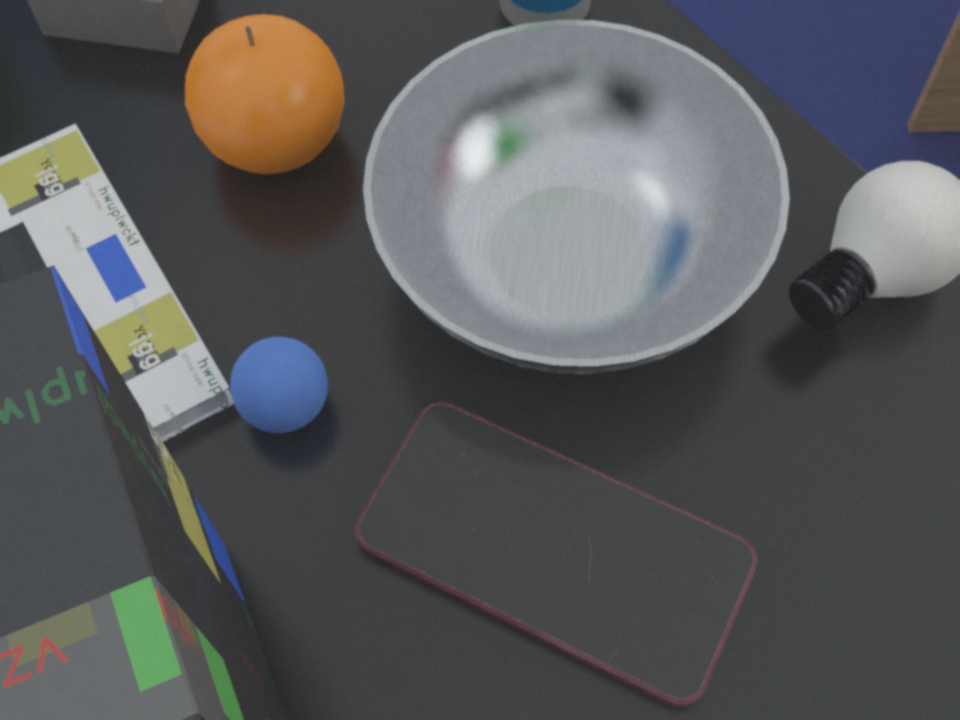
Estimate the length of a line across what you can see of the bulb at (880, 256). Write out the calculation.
True size ≈ 5.1 cm
Edges: (854, 185), (895, 296)
Size in pixels = √((895 − 854)² + (296 − 185)²) = 118 px
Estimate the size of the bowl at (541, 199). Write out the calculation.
True size ≈ 17.4 cm
Edges: (367, 219), (786, 173)
Size in pixels = √((786 − 367)² + (219 − 173)²) = 422 px
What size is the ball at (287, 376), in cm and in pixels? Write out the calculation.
True size ≈ 3.9 cm
Edges: (245, 419), (313, 351)
Size in pixels = √((313 − 245)² + (419 − 351)²) = 96 px
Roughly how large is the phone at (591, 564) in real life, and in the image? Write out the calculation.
True size ≈ 14.9 cm
Edges: (389, 465), (728, 632)
Size in pixels = √((728 − 389)² + (632 − 465)²) = 378 px
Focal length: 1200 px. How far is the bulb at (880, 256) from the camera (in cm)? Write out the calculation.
Distance from the camera = focal length × true size / size in pixels = 1200 × 5.1 / 118 = 51.9 cm
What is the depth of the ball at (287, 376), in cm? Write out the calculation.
Distance from the camera = focal length × true size / size in pixels = 1200 × 3.9 / 96 = 48.8 cm
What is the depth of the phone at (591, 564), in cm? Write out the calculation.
Distance from the camera = focal length × true size / size in pixels = 1200 × 14.9 / 378 = 47.3 cm
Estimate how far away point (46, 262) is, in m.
0.536
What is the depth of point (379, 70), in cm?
60.4
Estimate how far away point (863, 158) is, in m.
1.615
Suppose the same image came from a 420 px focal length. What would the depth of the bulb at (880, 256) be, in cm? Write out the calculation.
Distance from the camera = focal length × true size / size in pixels = 420 × 5.1 / 118 = 18.2 cm
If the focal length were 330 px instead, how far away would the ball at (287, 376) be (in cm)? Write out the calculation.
Distance from the camera = focal length × true size / size in pixels = 330 × 3.9 / 96 = 13.4 cm
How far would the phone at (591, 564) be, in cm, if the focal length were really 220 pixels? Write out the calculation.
Distance from the camera = focal length × true size / size in pixels = 220 × 14.9 / 378 = 8.7 cm
